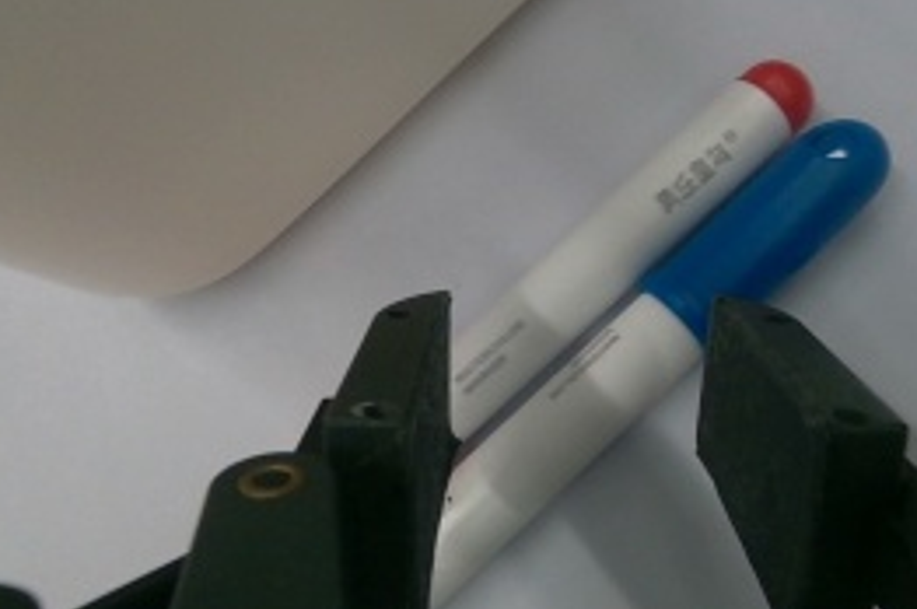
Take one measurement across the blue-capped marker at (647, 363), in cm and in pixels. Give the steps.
Real size ≈ 1.5 cm
Edges: (608, 322), (670, 388)
Apparent size = sqrt((670 - 608)^2 + (388 - 322)^2) = 91 px
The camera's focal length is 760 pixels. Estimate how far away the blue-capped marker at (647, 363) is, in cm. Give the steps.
Depth = focal length * real size / apparent size = 760 * 1.5 / 91 = 12.5 cm
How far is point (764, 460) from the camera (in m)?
0.080
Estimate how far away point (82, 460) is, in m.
0.153
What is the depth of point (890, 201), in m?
0.133
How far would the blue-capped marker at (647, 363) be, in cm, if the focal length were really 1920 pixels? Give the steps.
Depth = focal length * real size / apparent size = 1920 * 1.5 / 91 = 31.6 cm
